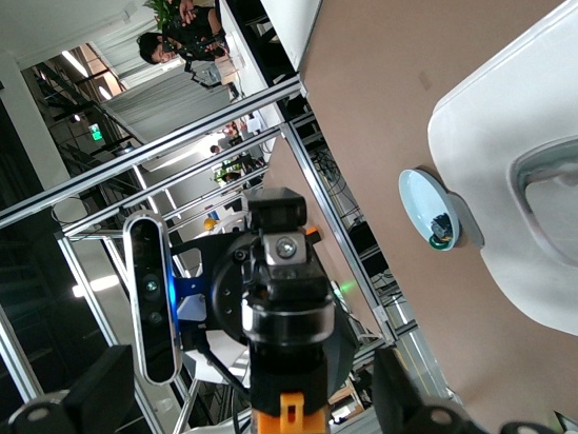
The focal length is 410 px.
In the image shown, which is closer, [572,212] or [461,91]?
[572,212]

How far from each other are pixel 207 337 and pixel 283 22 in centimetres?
112.3

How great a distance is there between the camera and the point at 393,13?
65.3 cm

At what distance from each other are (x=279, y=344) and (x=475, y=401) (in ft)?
4.044

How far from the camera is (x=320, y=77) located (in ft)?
3.695

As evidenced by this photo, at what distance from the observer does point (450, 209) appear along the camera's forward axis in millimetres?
749

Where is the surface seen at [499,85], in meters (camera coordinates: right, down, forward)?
(0.154, -0.096, 0.297)

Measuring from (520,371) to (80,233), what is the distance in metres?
1.940

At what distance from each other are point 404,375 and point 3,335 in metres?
1.433

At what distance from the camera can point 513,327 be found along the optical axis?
0.766 m

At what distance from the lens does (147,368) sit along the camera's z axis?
0.925 feet

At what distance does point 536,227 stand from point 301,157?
5.583 feet

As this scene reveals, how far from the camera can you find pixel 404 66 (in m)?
0.698

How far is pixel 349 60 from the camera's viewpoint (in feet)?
2.956

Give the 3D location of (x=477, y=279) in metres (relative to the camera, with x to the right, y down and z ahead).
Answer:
(0.373, 0.124, 0.811)

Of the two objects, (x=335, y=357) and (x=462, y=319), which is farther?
(x=462, y=319)

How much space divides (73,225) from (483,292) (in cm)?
182.2

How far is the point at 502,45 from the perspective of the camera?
18.78 inches

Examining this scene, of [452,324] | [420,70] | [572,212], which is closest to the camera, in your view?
[572,212]

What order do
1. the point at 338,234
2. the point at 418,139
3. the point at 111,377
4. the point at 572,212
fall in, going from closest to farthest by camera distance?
1. the point at 111,377
2. the point at 572,212
3. the point at 418,139
4. the point at 338,234

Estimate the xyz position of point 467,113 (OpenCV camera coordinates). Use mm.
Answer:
(151, -88, 343)

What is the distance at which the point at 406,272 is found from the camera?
121.3 centimetres
